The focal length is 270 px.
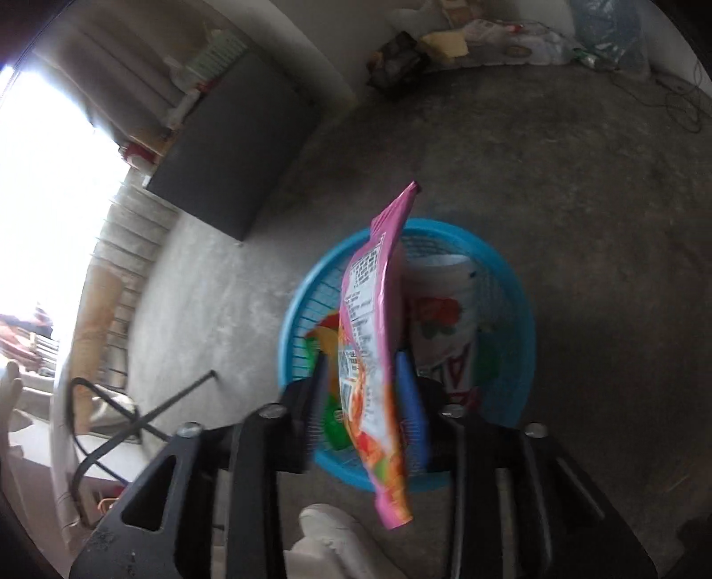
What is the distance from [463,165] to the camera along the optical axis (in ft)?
1.634

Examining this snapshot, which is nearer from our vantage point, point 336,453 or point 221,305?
point 336,453

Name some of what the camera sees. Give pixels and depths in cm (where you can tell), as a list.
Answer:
- shoe (329, 530)
- blue plastic basket (519, 321): 17.0 cm

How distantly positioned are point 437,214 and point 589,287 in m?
0.304

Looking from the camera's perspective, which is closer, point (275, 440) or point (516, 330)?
point (275, 440)

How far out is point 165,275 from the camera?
127.9 cm

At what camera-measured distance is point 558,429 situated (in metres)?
0.269

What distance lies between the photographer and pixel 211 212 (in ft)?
2.390

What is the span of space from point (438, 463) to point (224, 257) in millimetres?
982

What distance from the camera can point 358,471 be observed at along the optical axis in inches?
7.22

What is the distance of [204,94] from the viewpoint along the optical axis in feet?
1.901

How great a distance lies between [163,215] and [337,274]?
2075 millimetres

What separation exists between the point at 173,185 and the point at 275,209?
1.112ft

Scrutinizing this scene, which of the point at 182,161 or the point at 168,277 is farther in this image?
the point at 168,277

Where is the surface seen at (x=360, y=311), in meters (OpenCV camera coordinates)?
(-0.002, 0.009, 0.127)

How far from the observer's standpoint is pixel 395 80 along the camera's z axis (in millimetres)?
604

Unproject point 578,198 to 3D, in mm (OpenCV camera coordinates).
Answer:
(378, -166, 351)

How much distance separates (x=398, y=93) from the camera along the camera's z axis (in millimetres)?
658
